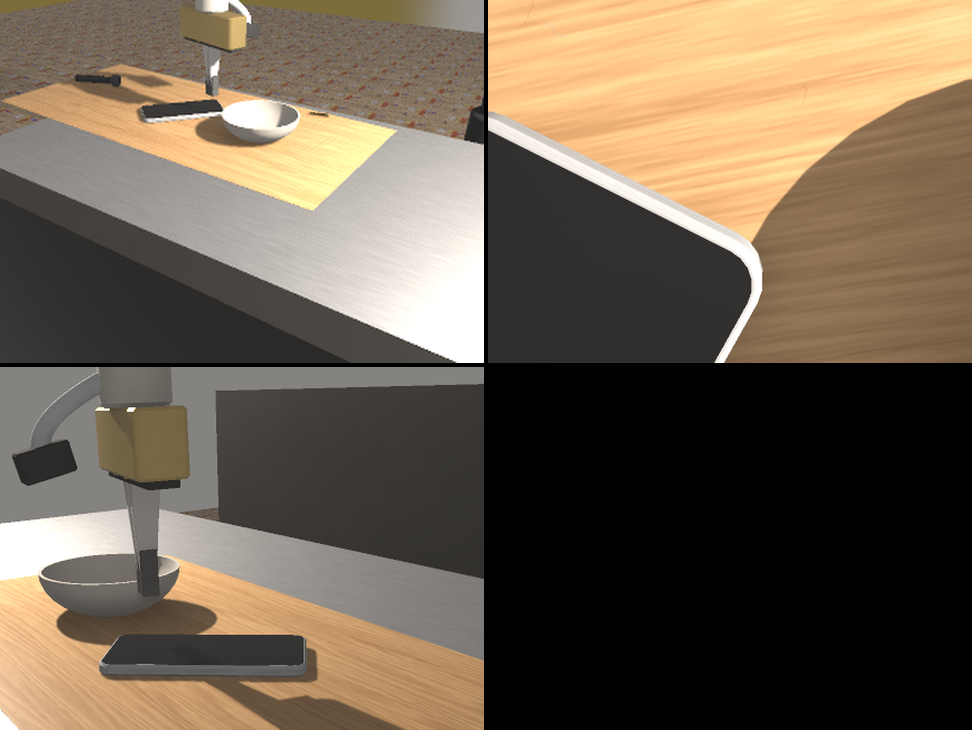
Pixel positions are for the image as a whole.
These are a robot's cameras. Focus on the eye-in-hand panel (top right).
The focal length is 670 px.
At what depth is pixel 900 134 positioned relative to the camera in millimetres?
130

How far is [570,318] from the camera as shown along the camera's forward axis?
5.27 inches

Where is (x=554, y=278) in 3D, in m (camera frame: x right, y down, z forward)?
(-0.035, 0.019, 0.132)

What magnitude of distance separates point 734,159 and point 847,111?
0.024 metres

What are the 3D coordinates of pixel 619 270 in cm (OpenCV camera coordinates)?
(-2.2, 1.7, 13.1)

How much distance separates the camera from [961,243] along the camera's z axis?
0.440 ft

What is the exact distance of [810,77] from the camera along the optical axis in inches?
5.07

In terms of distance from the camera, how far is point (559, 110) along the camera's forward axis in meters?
0.133

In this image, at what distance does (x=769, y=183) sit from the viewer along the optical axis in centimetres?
13.4

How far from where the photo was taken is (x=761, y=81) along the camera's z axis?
0.425 feet

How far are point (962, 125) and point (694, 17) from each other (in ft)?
0.182

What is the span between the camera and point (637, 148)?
13.4cm
